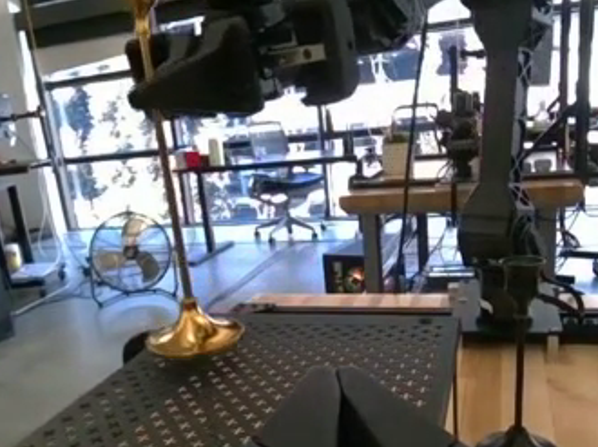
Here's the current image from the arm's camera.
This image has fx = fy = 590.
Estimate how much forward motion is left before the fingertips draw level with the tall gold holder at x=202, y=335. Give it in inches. 11.1 inches
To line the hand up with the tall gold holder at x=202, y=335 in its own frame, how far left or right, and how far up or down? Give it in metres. left 0.069 metres; down 0.112 metres
